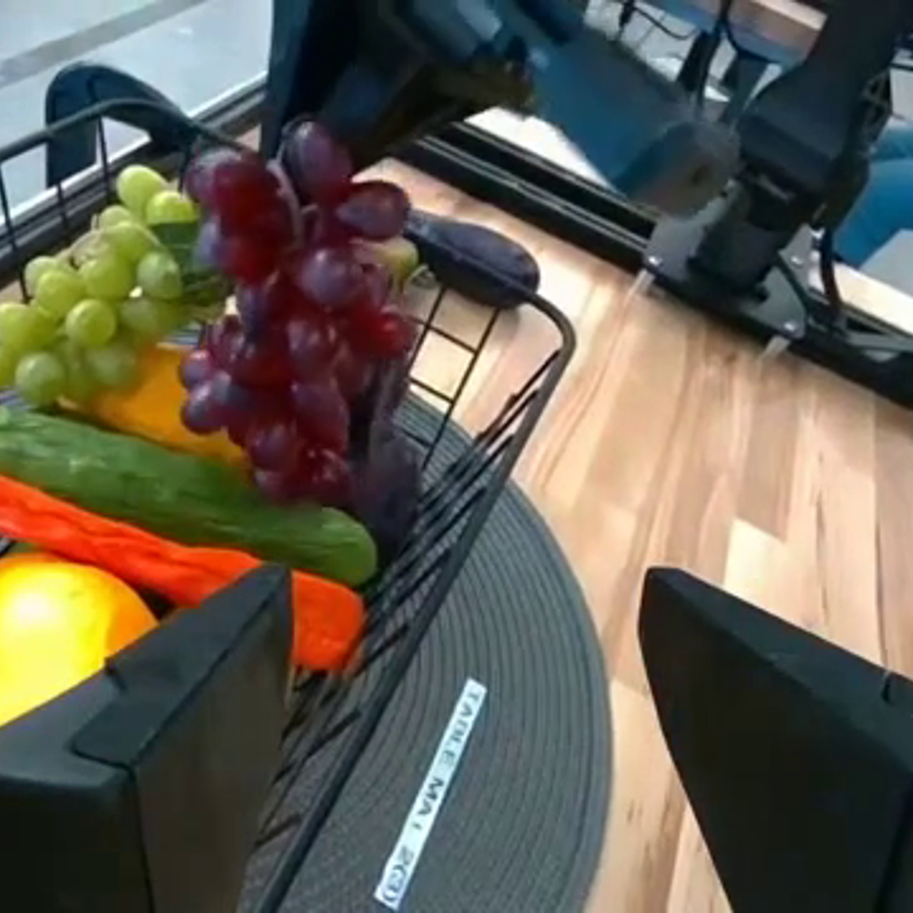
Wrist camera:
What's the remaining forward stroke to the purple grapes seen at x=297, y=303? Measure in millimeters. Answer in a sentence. Along where the gripper points, the separation between its tips and the purple grapes seen at x=297, y=303 is 163 mm.
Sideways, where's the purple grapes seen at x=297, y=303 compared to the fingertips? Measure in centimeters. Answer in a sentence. The TCP must translate sideways to align with the purple grapes seen at x=297, y=303, by 4.6 cm left.
